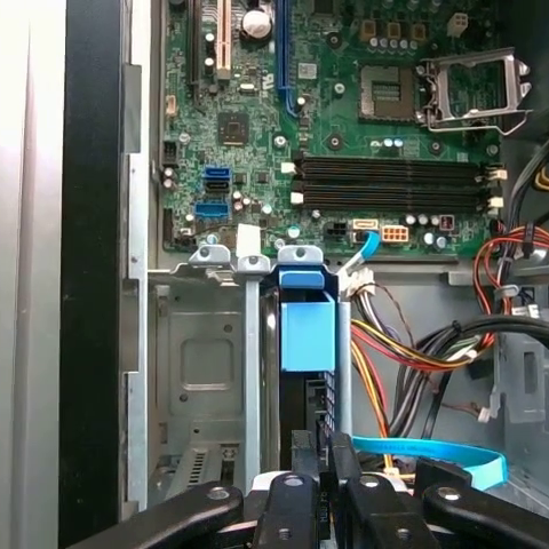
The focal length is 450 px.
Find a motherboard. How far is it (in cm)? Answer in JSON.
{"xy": [310, 134], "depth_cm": 32.1}
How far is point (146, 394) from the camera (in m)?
0.157
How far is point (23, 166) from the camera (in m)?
0.316
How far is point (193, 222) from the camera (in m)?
0.307
